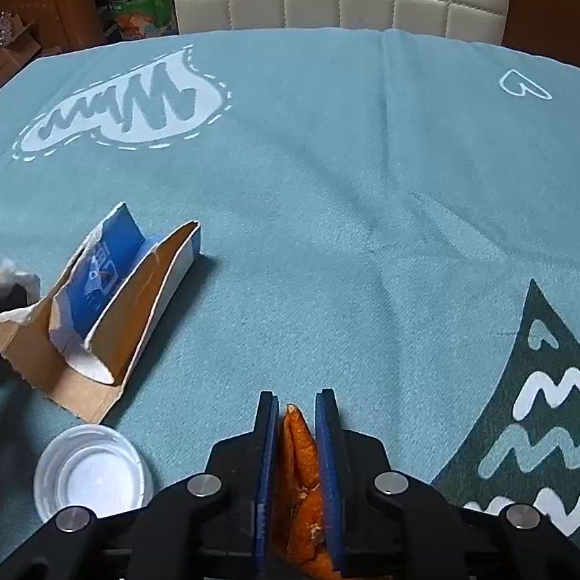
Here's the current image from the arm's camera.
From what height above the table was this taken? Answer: Approx. 5.1 in.
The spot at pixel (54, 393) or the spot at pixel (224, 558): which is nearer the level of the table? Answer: The spot at pixel (54, 393).
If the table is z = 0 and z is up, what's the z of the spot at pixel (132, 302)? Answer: Approx. 0.7 in.
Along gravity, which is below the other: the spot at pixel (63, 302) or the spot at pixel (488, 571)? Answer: The spot at pixel (63, 302).
